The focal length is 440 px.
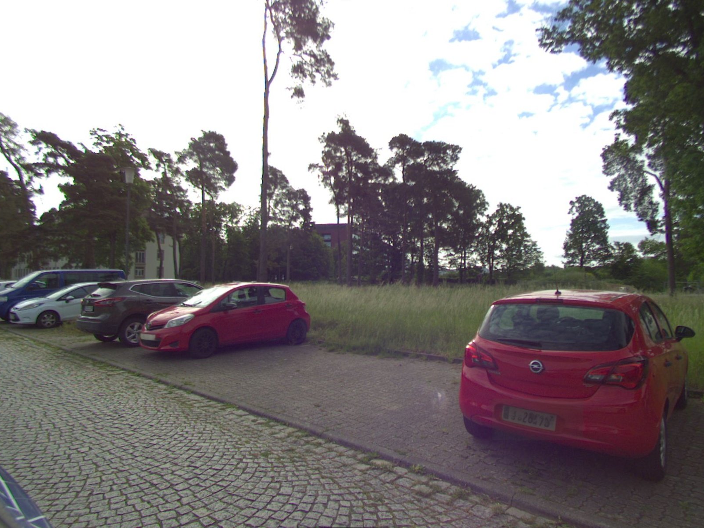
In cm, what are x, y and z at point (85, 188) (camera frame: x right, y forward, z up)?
(-2815, 4612, 775)

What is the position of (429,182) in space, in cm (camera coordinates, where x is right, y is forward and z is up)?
(924, 5225, 936)

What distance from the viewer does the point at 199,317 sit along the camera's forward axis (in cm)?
874

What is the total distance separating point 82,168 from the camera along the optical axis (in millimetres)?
38393

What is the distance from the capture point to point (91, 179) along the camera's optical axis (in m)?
42.3

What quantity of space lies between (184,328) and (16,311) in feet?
31.0

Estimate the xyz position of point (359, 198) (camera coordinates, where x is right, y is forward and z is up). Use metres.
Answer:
(0.82, 50.07, 7.29)

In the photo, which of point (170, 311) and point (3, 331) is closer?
point (170, 311)

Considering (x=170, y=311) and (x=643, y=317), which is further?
(x=170, y=311)

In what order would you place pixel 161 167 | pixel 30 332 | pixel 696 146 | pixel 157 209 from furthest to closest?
1. pixel 157 209
2. pixel 161 167
3. pixel 696 146
4. pixel 30 332

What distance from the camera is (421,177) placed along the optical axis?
54747 mm

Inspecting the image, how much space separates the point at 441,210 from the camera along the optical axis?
179ft

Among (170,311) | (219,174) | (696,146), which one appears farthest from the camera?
(219,174)

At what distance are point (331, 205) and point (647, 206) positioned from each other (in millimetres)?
34292

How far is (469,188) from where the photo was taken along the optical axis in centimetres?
5098

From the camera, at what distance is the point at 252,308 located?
969cm

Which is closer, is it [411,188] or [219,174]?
[219,174]

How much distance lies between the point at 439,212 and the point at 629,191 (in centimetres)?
2325

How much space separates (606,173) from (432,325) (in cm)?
4224

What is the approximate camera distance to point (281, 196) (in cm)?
7853

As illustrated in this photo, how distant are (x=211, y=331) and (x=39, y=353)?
13.4ft

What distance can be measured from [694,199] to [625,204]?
63.0ft

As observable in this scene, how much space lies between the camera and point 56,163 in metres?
37.2
